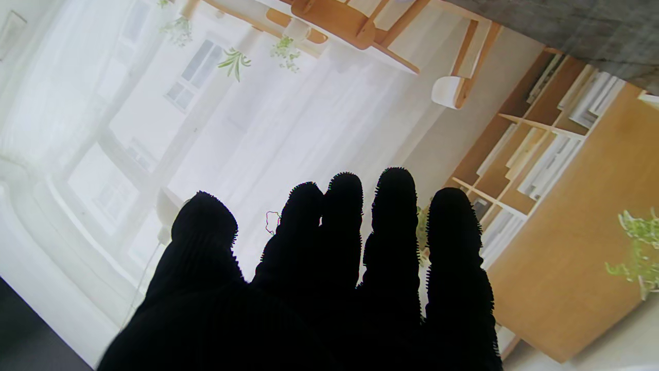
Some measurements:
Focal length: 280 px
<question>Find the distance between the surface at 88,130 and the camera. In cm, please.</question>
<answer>64.9 centimetres</answer>
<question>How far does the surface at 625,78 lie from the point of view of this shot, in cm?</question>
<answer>35.6 centimetres</answer>
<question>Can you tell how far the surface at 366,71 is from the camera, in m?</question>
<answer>0.459 metres</answer>
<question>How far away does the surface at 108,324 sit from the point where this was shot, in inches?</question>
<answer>23.7 inches</answer>
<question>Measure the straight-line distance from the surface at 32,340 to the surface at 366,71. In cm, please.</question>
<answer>248.2 centimetres</answer>
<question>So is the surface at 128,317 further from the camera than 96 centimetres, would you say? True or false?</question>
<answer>False</answer>
